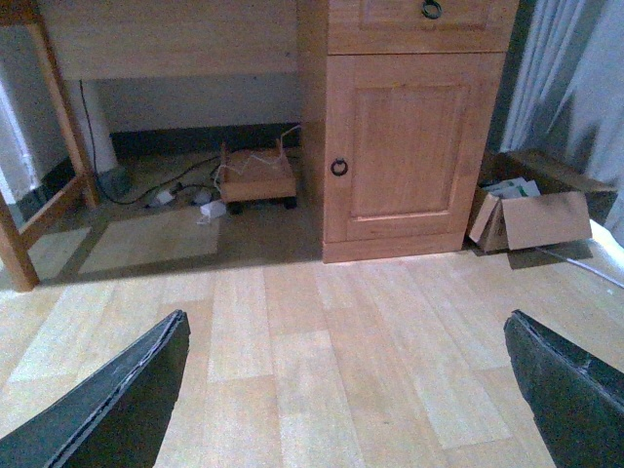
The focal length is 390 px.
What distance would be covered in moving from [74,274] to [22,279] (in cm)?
11.2

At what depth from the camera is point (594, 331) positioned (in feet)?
2.780

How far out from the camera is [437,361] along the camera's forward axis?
0.785 meters

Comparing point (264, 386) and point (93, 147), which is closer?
point (264, 386)

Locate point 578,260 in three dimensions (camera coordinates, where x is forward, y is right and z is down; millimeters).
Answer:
(1066, 738, 61)

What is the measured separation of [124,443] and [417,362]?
78.1 centimetres

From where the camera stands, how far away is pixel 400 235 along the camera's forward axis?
108.5 centimetres

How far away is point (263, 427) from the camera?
66.3 centimetres

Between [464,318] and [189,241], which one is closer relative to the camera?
[464,318]

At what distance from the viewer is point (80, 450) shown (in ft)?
0.200

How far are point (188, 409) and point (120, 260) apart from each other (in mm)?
563

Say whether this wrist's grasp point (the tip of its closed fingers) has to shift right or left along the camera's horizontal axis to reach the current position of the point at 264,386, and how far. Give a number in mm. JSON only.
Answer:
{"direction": "left", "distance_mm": 98}

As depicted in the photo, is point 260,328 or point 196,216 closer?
point 260,328

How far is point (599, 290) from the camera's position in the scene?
963mm

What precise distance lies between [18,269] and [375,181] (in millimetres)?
922

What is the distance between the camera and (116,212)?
1328mm

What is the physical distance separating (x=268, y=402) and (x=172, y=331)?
0.678m

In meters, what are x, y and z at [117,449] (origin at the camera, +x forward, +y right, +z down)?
(0.071, -0.036, 0.039)

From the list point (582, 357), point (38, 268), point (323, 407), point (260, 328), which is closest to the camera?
point (582, 357)

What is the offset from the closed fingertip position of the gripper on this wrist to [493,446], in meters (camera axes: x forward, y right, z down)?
(0.531, 0.290, 0.318)

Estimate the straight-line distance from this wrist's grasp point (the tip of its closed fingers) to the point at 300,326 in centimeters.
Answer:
79.2

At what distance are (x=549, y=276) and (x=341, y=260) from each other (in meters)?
0.548

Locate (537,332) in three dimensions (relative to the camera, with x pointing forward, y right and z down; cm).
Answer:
(8.9, 5.2, 2.2)

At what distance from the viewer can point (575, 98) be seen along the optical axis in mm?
1183

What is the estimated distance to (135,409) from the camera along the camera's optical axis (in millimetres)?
76

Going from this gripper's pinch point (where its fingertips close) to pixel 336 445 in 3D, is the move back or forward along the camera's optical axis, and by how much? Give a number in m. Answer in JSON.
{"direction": "forward", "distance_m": 0.535}

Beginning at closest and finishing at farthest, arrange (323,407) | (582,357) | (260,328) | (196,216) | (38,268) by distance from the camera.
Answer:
1. (582,357)
2. (323,407)
3. (260,328)
4. (38,268)
5. (196,216)
